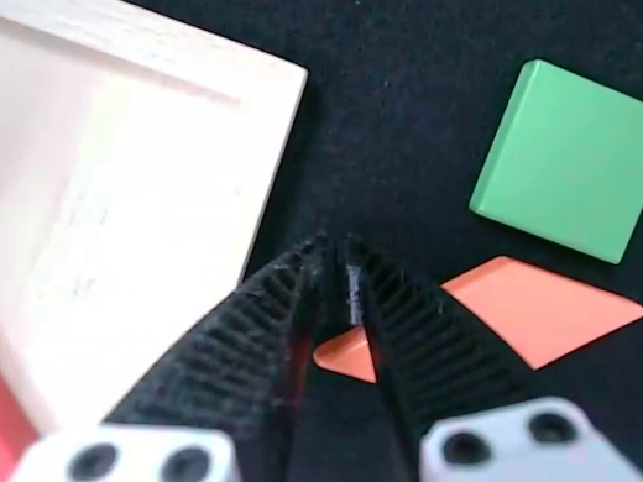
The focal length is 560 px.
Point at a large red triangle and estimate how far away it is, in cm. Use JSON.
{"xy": [547, 314], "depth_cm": 12.6}
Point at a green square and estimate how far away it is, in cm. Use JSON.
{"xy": [578, 151], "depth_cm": 12.3}
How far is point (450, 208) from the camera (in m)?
0.130
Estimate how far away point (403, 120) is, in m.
0.127
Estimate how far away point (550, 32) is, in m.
0.129
